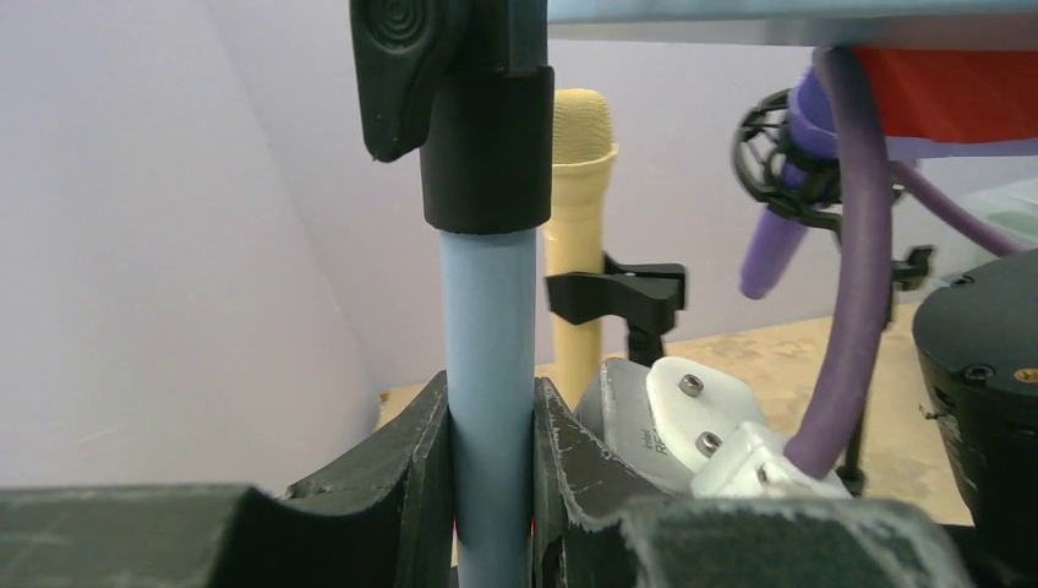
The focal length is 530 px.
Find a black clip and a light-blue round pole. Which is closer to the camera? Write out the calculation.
Black clip: pixel (635, 293), depth ≈ 29.4 cm
Light-blue round pole: pixel (487, 262), depth ≈ 9.1 cm
Depths: 9.1 < 29.4
Closer: light-blue round pole
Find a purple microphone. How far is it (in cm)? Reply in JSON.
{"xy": [761, 251], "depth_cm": 38.2}
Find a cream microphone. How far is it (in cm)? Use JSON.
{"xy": [582, 137], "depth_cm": 26.5}
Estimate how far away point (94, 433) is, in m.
0.370
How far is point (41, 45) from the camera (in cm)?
38.3
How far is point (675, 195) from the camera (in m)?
0.667
